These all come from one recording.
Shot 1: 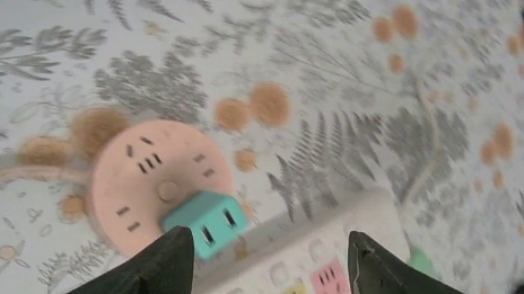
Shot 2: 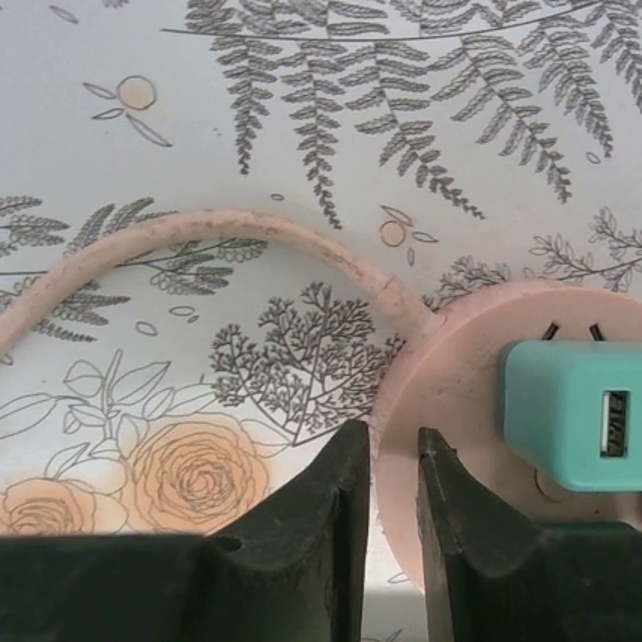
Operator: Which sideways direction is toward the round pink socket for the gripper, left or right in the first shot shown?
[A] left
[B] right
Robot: A
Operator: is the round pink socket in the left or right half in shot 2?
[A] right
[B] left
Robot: A
